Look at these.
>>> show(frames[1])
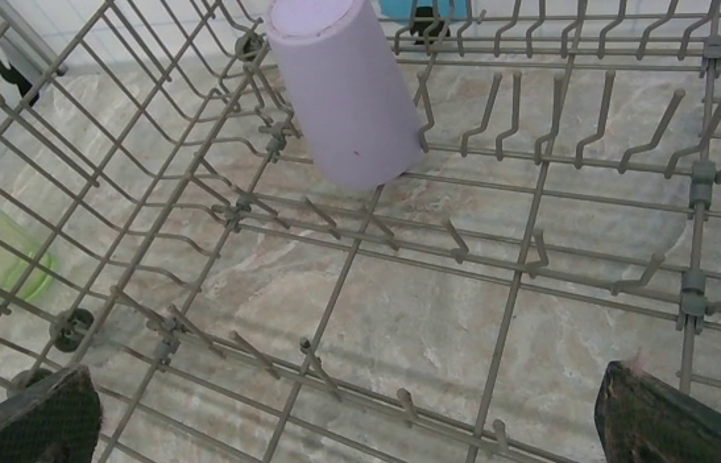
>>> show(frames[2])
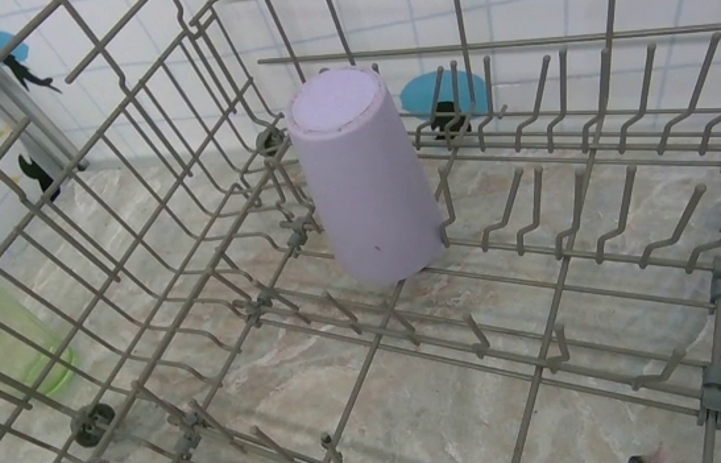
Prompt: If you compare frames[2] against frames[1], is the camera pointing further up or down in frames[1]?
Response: down

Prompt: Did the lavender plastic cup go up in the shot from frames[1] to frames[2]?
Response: no

